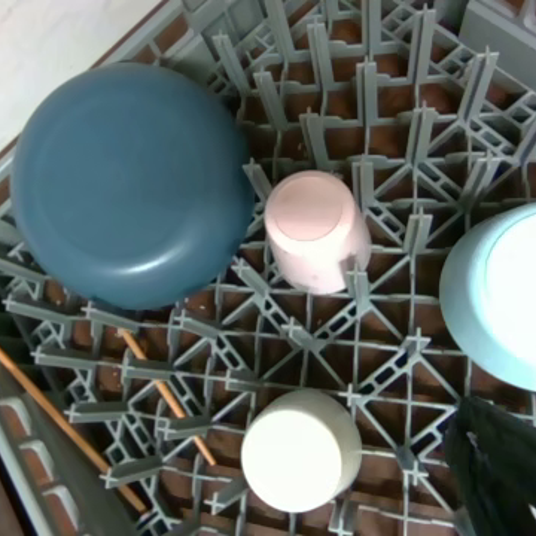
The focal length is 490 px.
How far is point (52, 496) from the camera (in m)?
0.345
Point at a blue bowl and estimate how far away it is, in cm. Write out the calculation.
Location: (133, 192)
Opposite edges: (26, 125), (238, 246)
Size in pixels = √((238 − 26)² + (246 − 125)²) = 244 px
Real size ≈ 18.6 cm
Distance from the camera = focal length × real size ÷ size in pixels = 490 × 18.6 ÷ 244 = 37.4 cm
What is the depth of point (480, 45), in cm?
38.0
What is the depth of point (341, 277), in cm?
34.2
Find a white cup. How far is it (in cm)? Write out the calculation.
Location: (301, 456)
Opposite edges: (270, 406), (331, 497)
Size in pixels = √((331 − 270)² + (497 − 406)²) = 110 px
Real size ≈ 5.9 cm
Distance from the camera = focal length × real size ÷ size in pixels = 490 × 5.9 ÷ 110 = 26.3 cm
